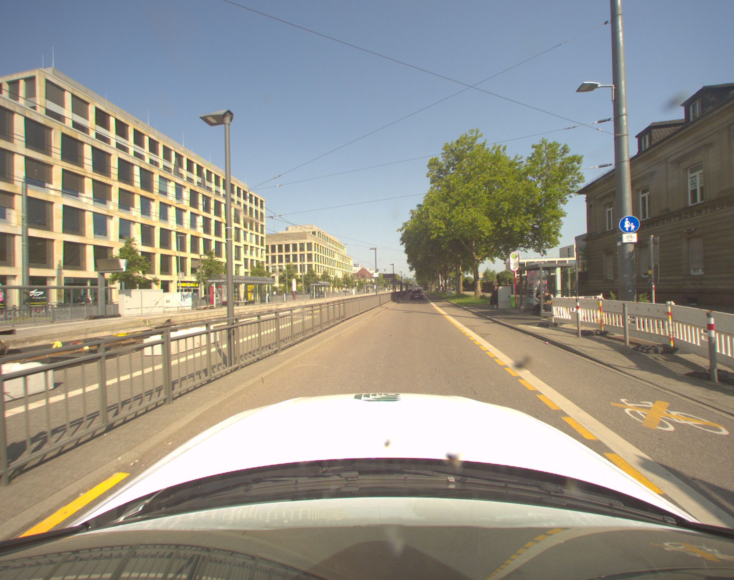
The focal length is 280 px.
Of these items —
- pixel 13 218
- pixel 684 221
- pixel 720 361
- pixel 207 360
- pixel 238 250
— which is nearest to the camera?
pixel 207 360

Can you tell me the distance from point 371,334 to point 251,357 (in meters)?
4.33

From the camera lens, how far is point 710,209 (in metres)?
13.9

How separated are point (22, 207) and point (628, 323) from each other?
44.4 m

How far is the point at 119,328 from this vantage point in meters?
13.5

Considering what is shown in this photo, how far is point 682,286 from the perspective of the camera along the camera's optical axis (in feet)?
51.8

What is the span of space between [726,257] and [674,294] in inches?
137

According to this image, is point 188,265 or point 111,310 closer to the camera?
point 111,310

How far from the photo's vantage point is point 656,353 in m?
6.02

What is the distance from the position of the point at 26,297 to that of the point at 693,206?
168 ft

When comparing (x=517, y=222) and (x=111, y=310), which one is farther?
(x=517, y=222)

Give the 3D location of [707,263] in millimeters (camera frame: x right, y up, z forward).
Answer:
(17875, 1351, 14265)

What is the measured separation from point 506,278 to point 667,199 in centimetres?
3201

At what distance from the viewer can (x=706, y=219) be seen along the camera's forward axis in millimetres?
14238

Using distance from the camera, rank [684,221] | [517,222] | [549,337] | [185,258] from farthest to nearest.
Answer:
1. [185,258]
2. [517,222]
3. [684,221]
4. [549,337]

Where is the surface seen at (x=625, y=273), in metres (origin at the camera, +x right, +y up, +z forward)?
(19.06, 1.20, 20.19)

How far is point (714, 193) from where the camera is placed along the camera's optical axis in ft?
45.7

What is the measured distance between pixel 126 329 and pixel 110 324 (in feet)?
2.25

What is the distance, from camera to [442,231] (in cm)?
2528

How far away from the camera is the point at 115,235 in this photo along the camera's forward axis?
34.8 metres

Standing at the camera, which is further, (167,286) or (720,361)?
(167,286)

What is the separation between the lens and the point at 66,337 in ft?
38.1

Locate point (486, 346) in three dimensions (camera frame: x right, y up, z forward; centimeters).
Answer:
(322, -149, 748)
